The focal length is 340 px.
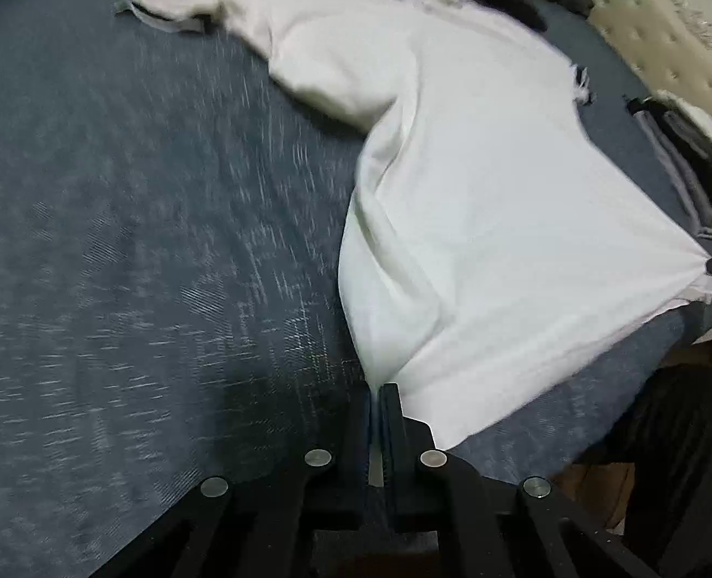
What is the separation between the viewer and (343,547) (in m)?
0.135

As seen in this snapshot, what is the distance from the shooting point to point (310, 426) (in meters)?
0.155

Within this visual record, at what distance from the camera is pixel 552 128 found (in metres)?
0.287

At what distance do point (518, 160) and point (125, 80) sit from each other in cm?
32.7

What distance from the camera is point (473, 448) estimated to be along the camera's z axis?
0.172 metres

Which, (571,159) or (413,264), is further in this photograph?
(571,159)

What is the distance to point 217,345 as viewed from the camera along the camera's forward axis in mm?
154

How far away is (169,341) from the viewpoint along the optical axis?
0.147 metres

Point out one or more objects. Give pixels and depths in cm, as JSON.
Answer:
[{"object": "blue-grey bedspread", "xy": [127, 258], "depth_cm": 15.2}]

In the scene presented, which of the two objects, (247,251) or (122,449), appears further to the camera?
(247,251)

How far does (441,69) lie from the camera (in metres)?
0.252

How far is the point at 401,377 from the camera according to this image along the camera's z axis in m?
0.146

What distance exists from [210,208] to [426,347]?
0.140 metres

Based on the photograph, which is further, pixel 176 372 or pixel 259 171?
pixel 259 171

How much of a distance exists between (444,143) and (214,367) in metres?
0.198

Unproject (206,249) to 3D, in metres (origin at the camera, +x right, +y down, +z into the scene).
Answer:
(-0.080, -0.022, 0.168)

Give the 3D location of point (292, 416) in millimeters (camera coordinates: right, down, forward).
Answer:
(-31, 61, 154)

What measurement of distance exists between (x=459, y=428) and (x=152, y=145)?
9.78 inches
